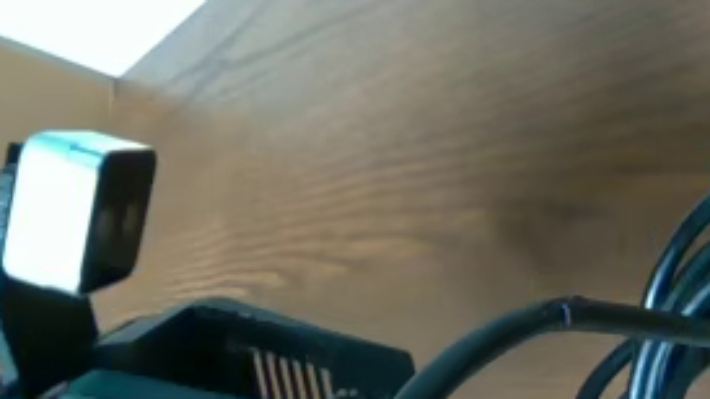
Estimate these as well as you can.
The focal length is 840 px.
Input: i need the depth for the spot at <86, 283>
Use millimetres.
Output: 228 mm
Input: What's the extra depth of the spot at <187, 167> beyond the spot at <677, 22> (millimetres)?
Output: 435 mm
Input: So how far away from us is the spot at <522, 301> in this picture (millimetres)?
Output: 422 mm
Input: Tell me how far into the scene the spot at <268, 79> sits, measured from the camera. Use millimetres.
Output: 734 mm
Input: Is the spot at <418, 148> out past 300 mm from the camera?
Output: yes
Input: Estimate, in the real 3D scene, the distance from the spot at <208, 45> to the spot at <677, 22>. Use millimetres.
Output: 568 mm
